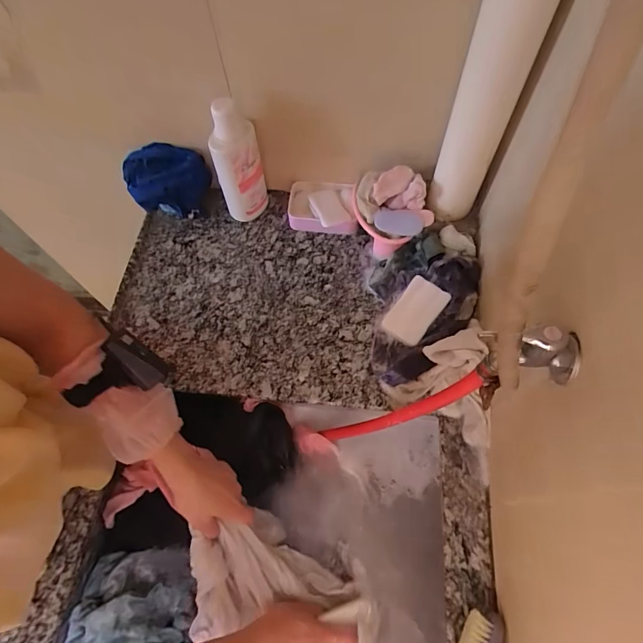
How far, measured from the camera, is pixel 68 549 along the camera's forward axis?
1.712ft

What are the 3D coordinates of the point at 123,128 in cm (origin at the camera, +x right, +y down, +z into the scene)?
(-33.5, -32.7, 68.2)

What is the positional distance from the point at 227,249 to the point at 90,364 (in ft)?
1.157

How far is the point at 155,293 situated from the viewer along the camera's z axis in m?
0.688

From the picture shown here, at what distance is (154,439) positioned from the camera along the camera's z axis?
45.3 centimetres

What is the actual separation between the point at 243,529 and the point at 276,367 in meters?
0.228

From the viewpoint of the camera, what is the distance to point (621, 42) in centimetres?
16.4

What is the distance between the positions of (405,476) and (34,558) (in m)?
0.510

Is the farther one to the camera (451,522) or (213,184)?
(213,184)

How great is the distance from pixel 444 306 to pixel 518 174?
209mm

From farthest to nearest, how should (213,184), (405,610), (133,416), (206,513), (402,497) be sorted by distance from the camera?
(213,184) > (402,497) > (405,610) > (206,513) > (133,416)

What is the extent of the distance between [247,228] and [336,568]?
1.981 feet

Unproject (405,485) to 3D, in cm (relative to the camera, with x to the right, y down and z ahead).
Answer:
(13.9, 27.2, 66.5)

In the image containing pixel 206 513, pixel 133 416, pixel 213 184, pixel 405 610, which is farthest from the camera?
pixel 213 184

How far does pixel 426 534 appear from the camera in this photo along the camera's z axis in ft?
2.095

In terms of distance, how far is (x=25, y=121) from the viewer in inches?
26.61

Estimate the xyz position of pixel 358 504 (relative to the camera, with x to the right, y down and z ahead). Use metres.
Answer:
(0.059, 0.295, 0.647)

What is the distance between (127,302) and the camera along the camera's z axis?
68.7cm

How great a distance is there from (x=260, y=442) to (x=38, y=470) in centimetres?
35.7

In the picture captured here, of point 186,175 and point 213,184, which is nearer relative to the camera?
point 186,175

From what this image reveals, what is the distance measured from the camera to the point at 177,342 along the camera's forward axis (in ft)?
2.125

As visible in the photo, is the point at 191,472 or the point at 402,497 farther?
the point at 402,497

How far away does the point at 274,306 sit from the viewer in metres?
0.671
